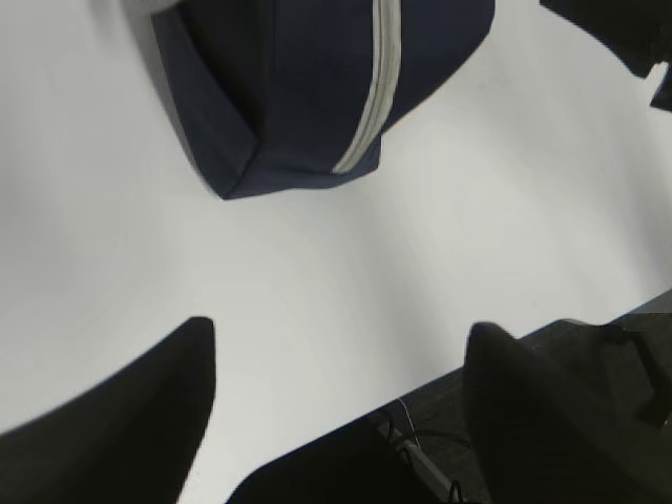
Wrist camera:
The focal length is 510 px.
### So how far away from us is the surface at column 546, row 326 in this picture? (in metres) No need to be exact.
I'd say 0.46 metres.

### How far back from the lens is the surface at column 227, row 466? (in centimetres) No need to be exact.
37 centimetres.

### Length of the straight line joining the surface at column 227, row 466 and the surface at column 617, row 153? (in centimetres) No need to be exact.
Roughly 45 centimetres in a straight line.

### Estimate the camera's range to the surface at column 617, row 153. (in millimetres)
Somewhere near 508 millimetres.

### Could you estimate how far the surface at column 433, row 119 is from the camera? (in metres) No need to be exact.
Depth: 0.45 metres.

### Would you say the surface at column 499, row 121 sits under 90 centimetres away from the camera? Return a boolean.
true

